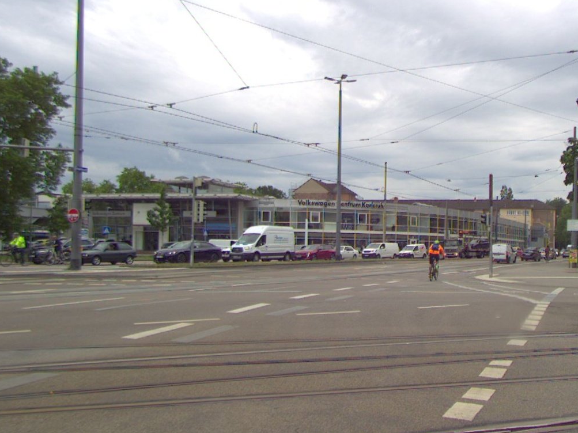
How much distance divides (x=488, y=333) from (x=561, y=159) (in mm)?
40538

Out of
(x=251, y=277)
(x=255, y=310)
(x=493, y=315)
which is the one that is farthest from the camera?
(x=251, y=277)

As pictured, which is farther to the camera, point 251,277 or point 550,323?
point 251,277

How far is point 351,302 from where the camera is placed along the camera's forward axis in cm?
1254

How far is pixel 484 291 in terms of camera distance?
15.2m

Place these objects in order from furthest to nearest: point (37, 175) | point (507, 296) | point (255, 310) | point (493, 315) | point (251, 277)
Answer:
point (37, 175) → point (251, 277) → point (507, 296) → point (255, 310) → point (493, 315)

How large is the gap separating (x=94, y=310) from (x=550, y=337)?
316 inches

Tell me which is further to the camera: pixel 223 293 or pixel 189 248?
pixel 189 248

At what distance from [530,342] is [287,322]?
3.97 m

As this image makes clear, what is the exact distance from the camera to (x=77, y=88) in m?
27.5

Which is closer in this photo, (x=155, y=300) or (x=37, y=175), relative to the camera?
(x=155, y=300)

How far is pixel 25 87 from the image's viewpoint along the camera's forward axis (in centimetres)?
5644

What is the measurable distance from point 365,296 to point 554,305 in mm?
4408

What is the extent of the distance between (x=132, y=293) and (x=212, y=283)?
3812 mm

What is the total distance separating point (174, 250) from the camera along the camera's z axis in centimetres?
3485

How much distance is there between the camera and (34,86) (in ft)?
183

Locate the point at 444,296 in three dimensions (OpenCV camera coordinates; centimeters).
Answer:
(391, 192, 1383)

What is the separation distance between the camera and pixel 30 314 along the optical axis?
10.5 m

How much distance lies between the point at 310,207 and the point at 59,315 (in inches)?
2592

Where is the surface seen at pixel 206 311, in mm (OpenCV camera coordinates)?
(-1544, 1740, 11074)

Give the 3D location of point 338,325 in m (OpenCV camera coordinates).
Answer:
(0.85, 1.77, 9.49)

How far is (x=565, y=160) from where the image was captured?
42.8 meters

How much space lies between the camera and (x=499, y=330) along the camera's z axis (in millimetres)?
9180
